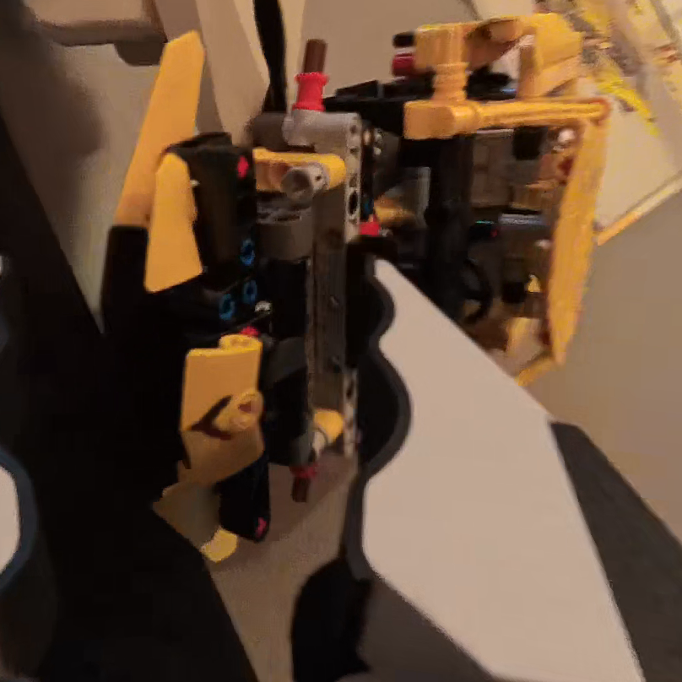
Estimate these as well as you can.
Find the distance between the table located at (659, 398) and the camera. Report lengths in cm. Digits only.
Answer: 40.9
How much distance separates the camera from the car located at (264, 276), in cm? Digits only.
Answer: 12.9
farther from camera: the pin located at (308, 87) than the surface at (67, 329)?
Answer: no
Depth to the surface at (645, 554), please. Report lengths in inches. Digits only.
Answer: 3.2
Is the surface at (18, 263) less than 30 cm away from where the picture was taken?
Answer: yes
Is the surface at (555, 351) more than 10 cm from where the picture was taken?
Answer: yes
